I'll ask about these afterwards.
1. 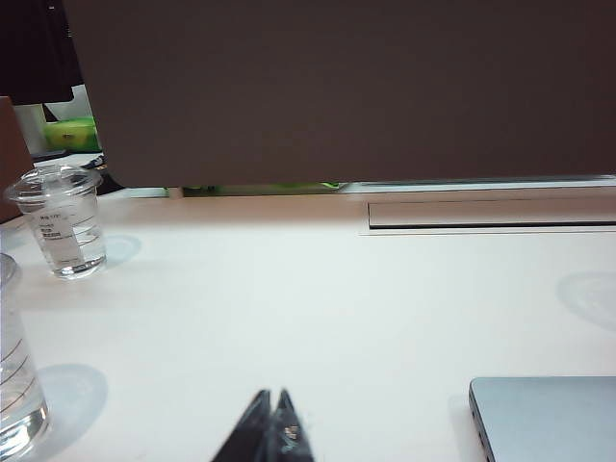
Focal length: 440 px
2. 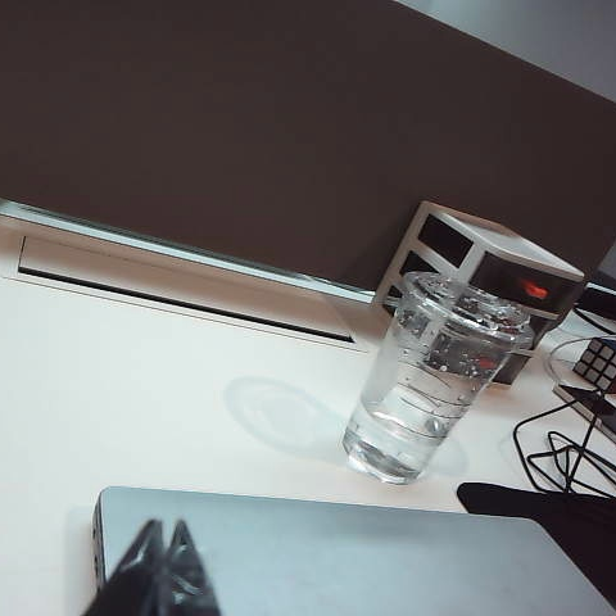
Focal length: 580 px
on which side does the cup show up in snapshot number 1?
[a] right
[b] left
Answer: [b]
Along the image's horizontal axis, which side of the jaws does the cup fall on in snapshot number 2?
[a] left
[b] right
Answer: [b]
